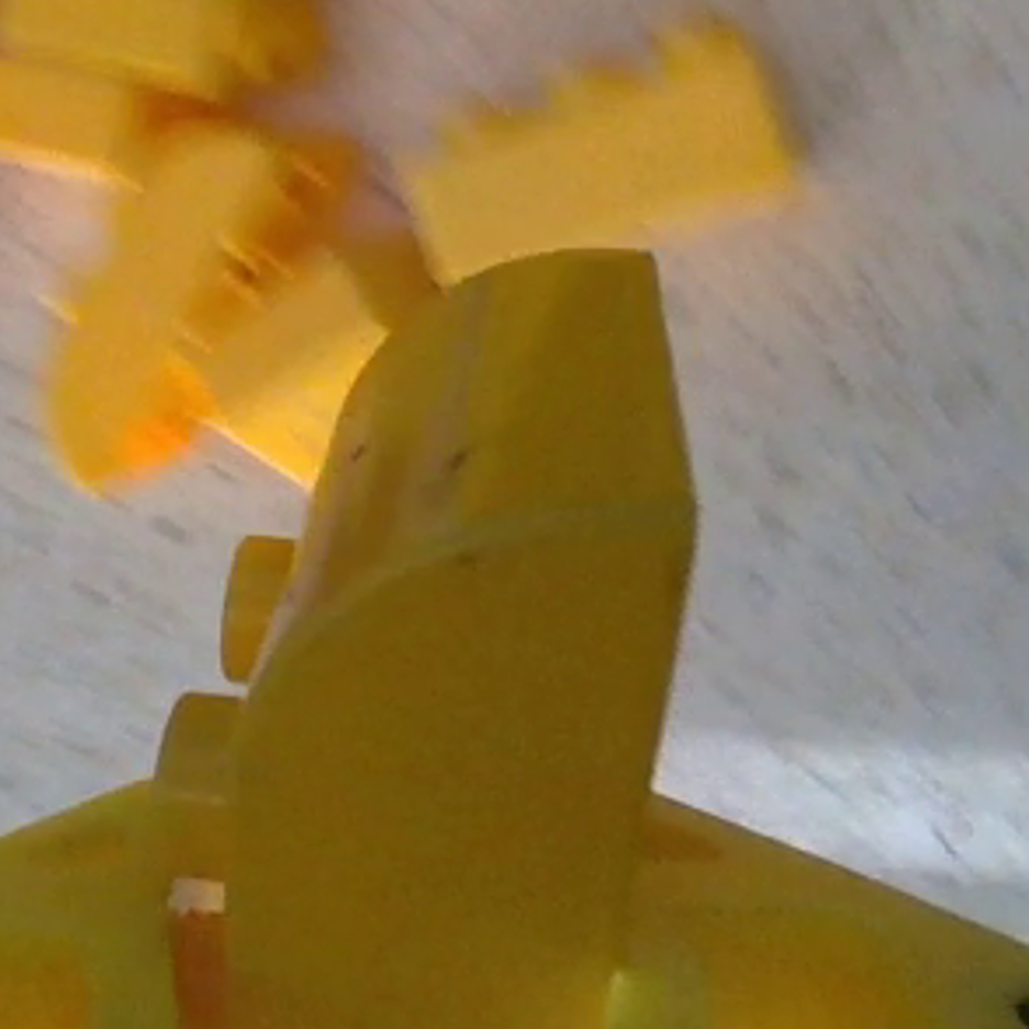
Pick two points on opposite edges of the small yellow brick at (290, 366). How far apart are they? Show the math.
Physical span: about 3.6 cm
Edges: (242, 443), (373, 236)
Span in pixels = sqrt((373 - 242)^2 + (443 - 236)^2) = 245 px
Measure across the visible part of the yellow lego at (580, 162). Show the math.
Physical span: about 4.9 cm
Edges: (413, 219), (775, 98)
Span in pixels = sqrt((775 - 413)^2 + (219 - 98)^2) = 382 px
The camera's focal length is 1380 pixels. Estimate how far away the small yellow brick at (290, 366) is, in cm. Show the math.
Depth = focal length * physical span / span in pixels = 1380 * 3.6 / 245 = 20.3 cm
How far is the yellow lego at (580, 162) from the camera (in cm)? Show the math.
Depth = focal length * physical span / span in pixels = 1380 * 4.9 / 382 = 17.7 cm
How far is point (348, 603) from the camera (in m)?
0.06
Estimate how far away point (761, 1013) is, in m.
0.07
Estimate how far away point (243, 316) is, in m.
0.20
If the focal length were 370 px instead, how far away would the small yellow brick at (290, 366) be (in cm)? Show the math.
Depth = focal length * physical span / span in pixels = 370 * 3.6 / 245 = 5.4 cm
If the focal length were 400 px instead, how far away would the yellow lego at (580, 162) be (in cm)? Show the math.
Depth = focal length * physical span / span in pixels = 400 * 4.9 / 382 = 5.1 cm
